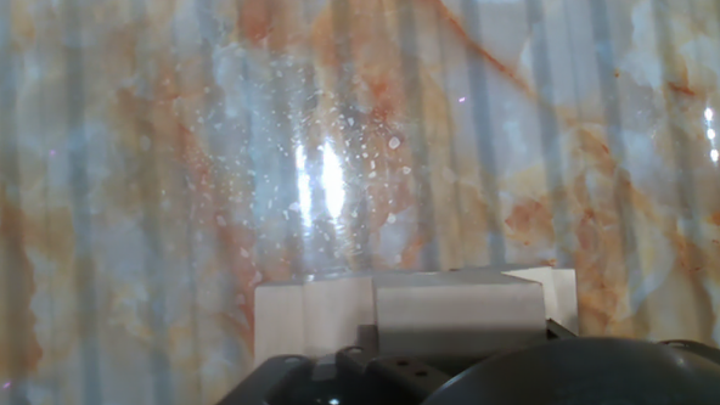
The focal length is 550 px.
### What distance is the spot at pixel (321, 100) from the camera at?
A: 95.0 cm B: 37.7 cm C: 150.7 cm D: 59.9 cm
B

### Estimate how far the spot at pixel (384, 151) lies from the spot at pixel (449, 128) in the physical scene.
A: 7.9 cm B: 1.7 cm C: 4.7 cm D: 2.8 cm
C

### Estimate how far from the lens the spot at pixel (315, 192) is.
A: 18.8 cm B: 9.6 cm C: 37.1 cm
C

